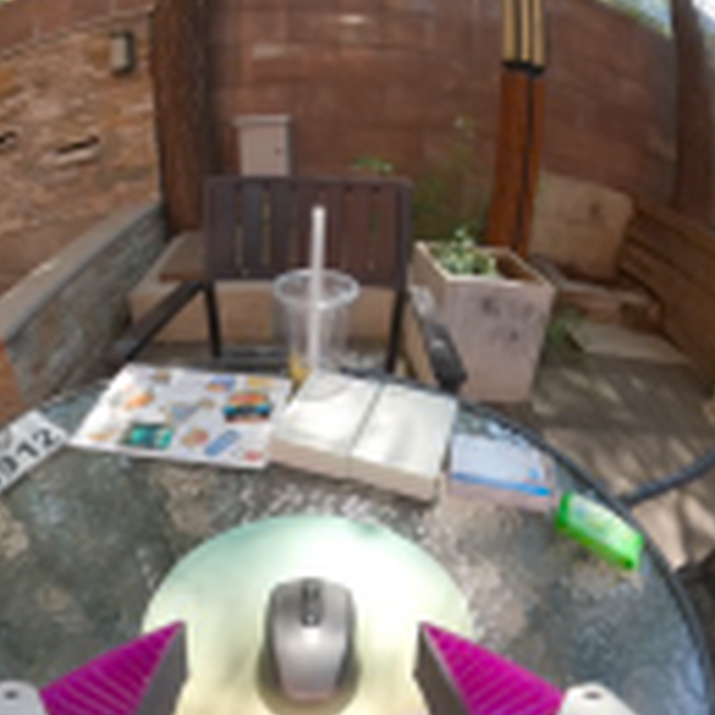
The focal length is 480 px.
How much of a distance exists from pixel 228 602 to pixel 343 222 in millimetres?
944

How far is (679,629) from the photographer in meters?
0.285

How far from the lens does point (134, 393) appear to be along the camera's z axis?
49.6 cm

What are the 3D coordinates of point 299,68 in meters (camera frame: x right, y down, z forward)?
(-0.295, -1.914, 2.694)

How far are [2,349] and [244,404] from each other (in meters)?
1.330

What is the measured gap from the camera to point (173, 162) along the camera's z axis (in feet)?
8.749

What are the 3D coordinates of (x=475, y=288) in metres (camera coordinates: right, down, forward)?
(0.400, -0.243, 1.590)

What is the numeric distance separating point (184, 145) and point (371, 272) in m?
2.138

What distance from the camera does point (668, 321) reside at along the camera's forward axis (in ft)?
8.917

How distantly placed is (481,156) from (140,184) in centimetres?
224.3

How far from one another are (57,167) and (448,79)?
103.90 inches

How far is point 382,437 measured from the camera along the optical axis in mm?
422

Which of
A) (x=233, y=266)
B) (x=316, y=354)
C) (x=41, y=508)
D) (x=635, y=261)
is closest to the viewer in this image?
(x=41, y=508)

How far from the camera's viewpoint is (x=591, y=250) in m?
3.210

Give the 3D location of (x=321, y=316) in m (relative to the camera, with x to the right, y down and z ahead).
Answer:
(-0.035, -0.042, 0.481)

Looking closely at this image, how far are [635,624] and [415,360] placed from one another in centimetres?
164.9

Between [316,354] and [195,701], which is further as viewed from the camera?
[316,354]

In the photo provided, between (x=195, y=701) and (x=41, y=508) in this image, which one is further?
(x=41, y=508)

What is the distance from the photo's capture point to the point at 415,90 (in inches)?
110.36

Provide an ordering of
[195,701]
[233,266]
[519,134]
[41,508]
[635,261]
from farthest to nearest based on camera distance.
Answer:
[635,261] → [519,134] → [233,266] → [41,508] → [195,701]

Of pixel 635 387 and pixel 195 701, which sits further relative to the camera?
pixel 635 387

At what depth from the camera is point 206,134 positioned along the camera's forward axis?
8.918 feet

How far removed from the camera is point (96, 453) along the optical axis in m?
0.411
